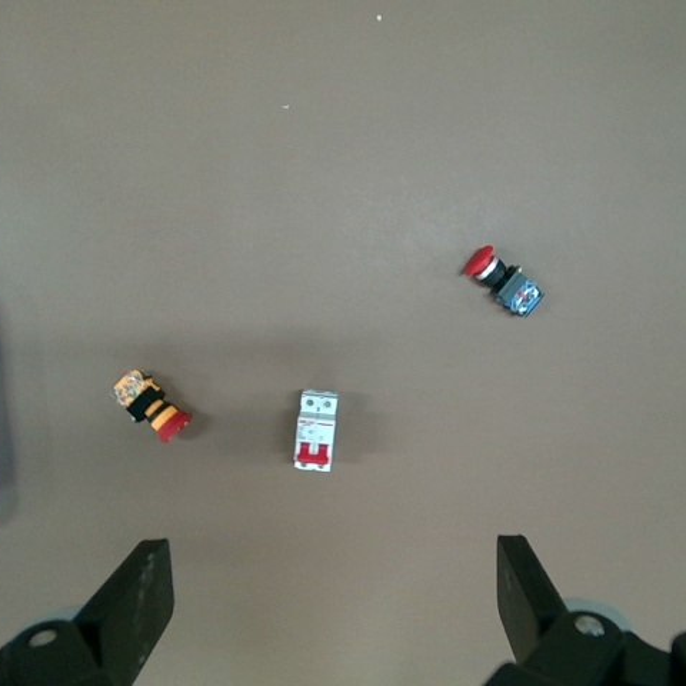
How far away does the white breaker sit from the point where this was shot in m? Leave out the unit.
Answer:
0.533
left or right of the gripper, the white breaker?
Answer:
left
